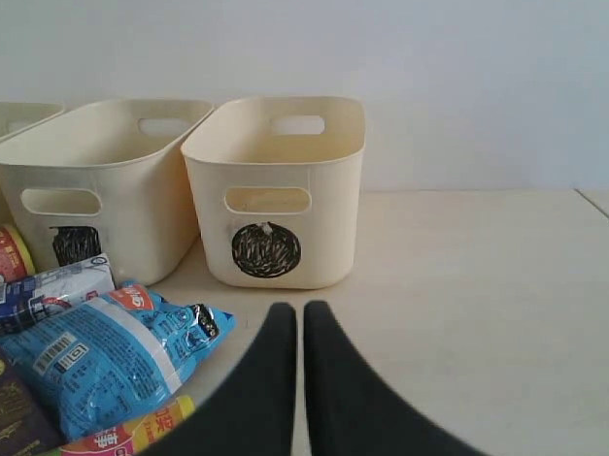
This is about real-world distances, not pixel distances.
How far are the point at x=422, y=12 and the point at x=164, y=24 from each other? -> 31.5 cm
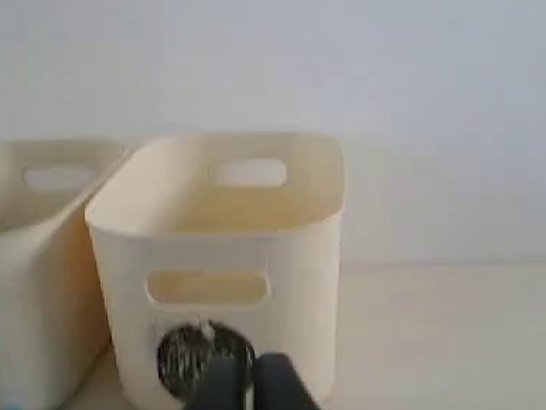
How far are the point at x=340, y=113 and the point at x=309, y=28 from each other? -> 8.2 cm
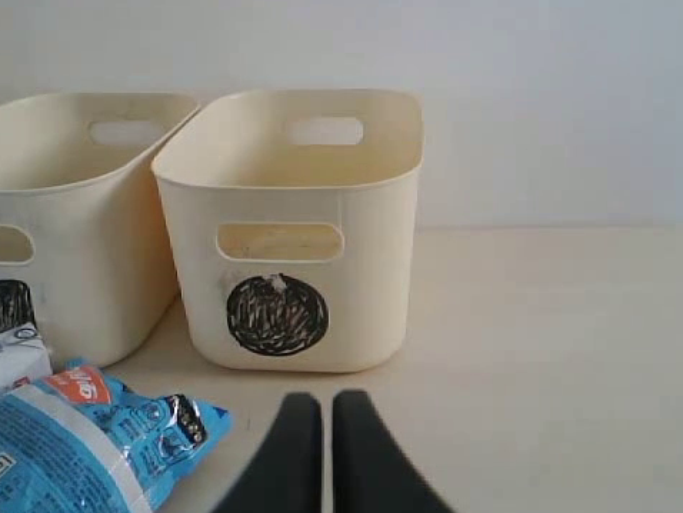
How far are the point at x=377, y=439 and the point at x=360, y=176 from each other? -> 54.9 cm
